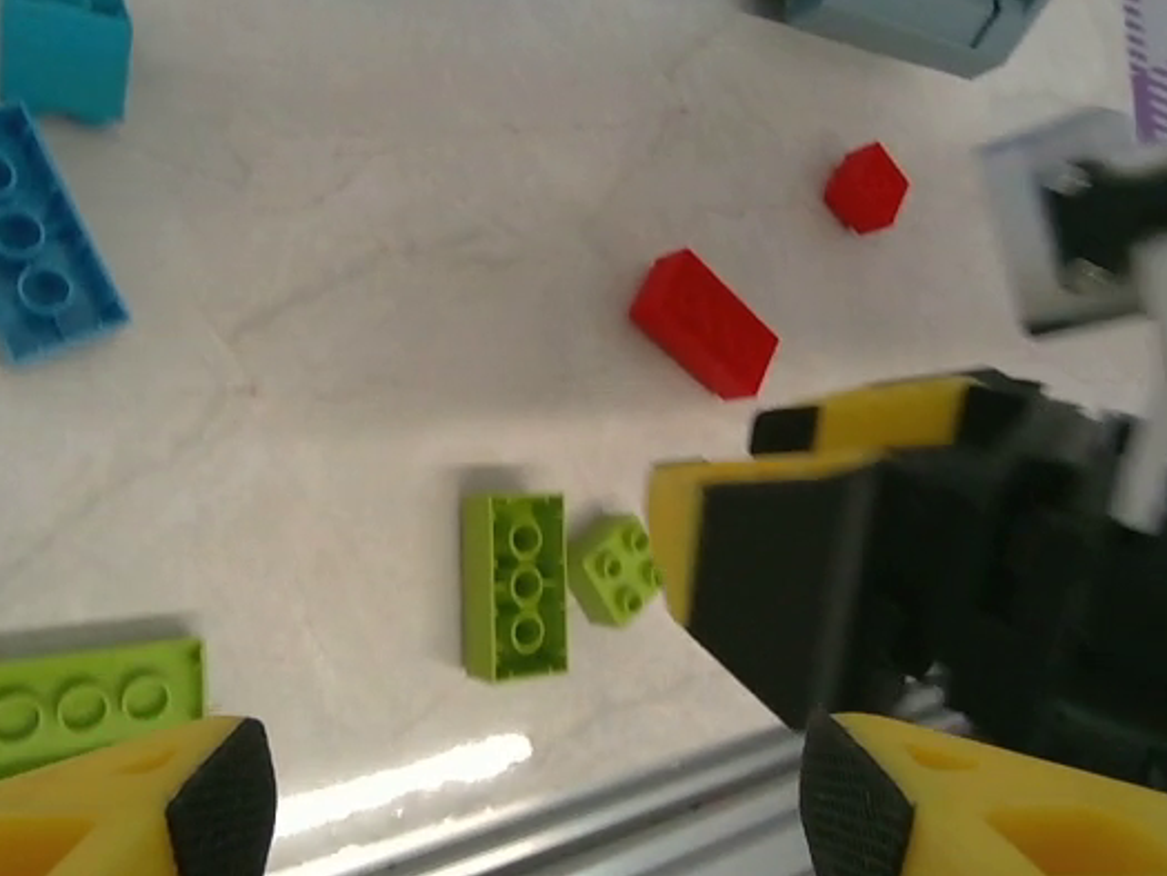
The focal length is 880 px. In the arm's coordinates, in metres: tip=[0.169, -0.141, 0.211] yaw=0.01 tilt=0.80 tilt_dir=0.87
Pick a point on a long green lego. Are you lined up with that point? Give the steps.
Long green lego: pixel (16, 714)
Spot straight below the gripper: (157, 621)
Gap right in the image ≈ -0.035 m
Gap up in the image ≈ -0.022 m
Image right, in the arm's axes = (cos(yaw), sin(yaw)) = (cos(0.01), sin(0.01)) = (1.000, 0.010)
Image up, in the arm's axes = (-sin(yaw), cos(yaw)) = (-0.010, 1.000)
Move = gap right · image right + gap up · image up = -0.035 · (1.000, 0.010) + (-0.022) · (-0.010, 1.000) = (-0.035, -0.022) m
Target = tip + move = (0.169, -0.141) + (-0.035, -0.022) = (0.134, -0.163) m
Distance to move = √((-0.035)² + (-0.022)²) = 0.041 m
Lined up (within 0.02 m)? 0.041 ≥ 0.02, so no
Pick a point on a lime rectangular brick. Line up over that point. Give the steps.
Lime rectangular brick: pixel (514, 532)
Spot straight below the gripper: (157, 621)
Gap right in the image ≈ 0.116 m
Gap up in the image ≈ 0.025 m
Image right, in the arm's axes = (cos(yaw), sin(yaw)) = (cos(0.01), sin(0.01)) = (1.000, 0.010)
Image up, in the arm's axes = (-sin(yaw), cos(yaw)) = (-0.010, 1.000)
Move = gap right · image right + gap up · image up = 0.116 · (1.000, 0.010) + 0.025 · (-0.010, 1.000) = (0.116, 0.026) m
Target = tip + move = (0.169, -0.141) + (0.116, 0.026) = (0.285, -0.115) m
Distance to move = √(0.116² + 0.026²) = 0.119 m
Lined up to begin with (within 0.02 m)? 0.119 ≥ 0.02, so no
